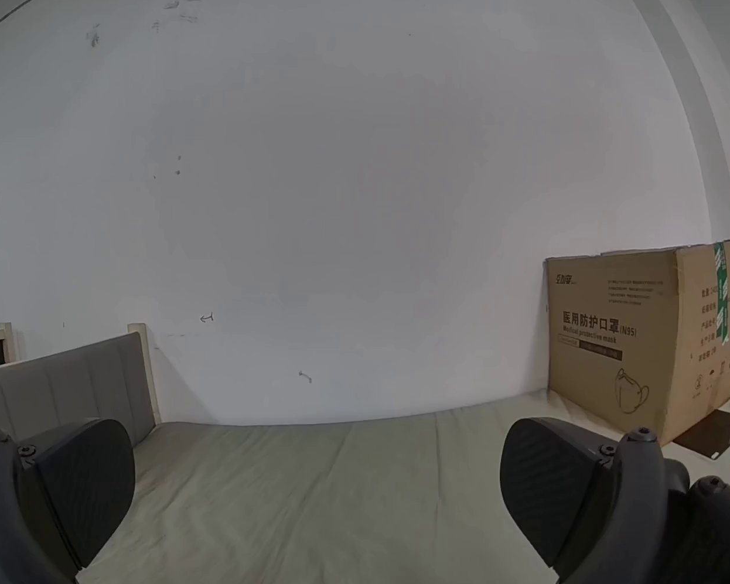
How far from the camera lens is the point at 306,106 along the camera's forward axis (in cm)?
106.1

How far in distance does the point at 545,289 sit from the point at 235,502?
1.22m

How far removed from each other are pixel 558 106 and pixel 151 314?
1.86m

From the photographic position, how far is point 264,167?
106.3 cm

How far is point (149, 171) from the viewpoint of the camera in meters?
1.02

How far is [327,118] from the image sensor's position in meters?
1.07

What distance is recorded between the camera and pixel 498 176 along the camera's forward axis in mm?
1134

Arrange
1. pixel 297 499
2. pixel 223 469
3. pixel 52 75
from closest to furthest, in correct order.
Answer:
pixel 297 499 → pixel 223 469 → pixel 52 75

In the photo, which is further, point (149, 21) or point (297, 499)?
point (149, 21)

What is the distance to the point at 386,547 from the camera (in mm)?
507

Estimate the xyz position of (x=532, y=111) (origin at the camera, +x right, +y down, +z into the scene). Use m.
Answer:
(0.718, -0.710, 1.130)

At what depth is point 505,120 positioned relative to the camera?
1124 mm

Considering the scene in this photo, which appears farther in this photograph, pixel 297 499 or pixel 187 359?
pixel 187 359

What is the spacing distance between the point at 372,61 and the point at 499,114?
53.8 centimetres

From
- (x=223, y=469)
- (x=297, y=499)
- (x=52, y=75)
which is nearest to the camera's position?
(x=297, y=499)

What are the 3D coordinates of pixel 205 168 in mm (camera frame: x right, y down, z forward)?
(-568, -444, 1044)

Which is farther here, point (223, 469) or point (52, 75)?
point (52, 75)

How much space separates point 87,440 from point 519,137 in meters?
1.42

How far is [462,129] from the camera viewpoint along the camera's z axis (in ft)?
3.65

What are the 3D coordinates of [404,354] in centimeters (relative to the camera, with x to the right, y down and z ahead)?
(13.9, 21.8, 114.2)

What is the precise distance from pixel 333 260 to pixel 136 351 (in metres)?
0.77

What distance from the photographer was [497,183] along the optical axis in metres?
1.14

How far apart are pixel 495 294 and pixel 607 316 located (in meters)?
0.42
